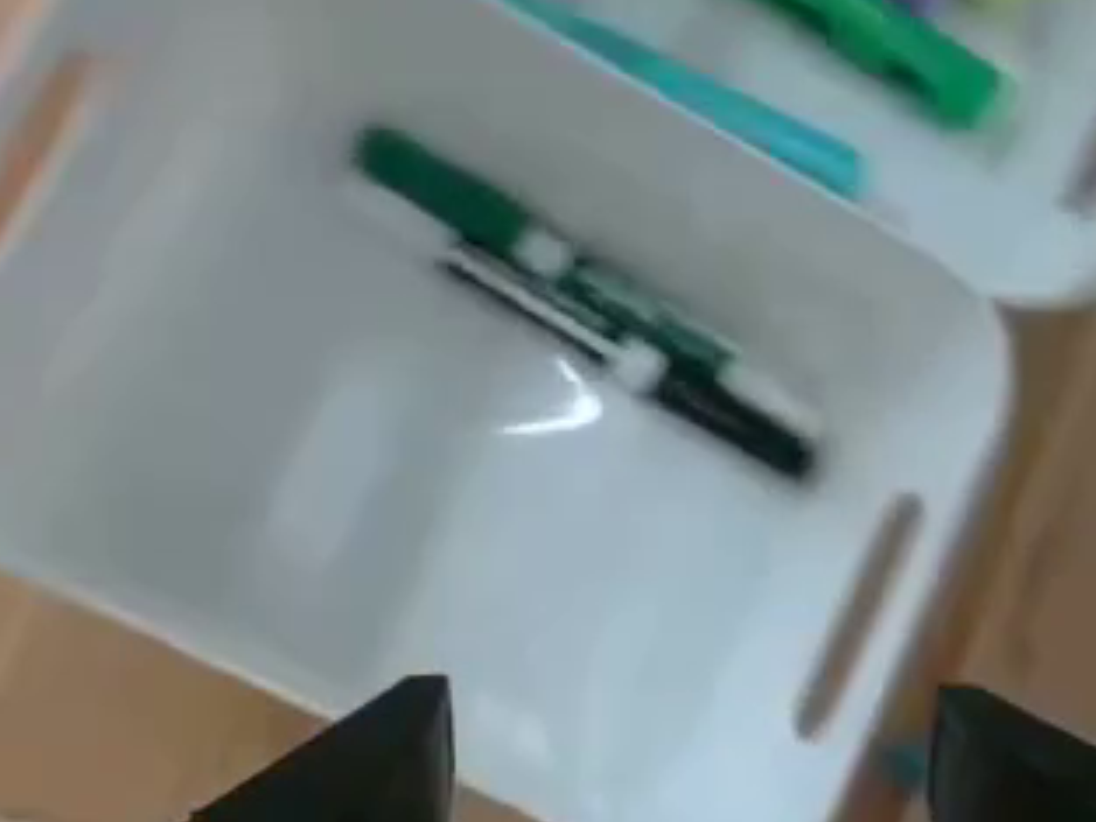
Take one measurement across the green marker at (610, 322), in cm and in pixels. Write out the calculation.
Real span ≈ 13.6 cm
Opposite edges: (358, 151), (813, 460)
Span in the image = sqrt((813 - 358)^2 + (460 - 151)^2) = 550 px
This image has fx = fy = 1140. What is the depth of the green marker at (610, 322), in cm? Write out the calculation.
Distance = focal length * real span / span in the image = 1140 * 13.6 / 550 = 28.2 cm
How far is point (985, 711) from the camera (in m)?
0.099
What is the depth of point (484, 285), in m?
0.282
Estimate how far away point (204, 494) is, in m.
0.266
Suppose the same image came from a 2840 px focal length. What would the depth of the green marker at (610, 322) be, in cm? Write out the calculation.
Distance = focal length * real span / span in the image = 2840 * 13.6 / 550 = 70.2 cm
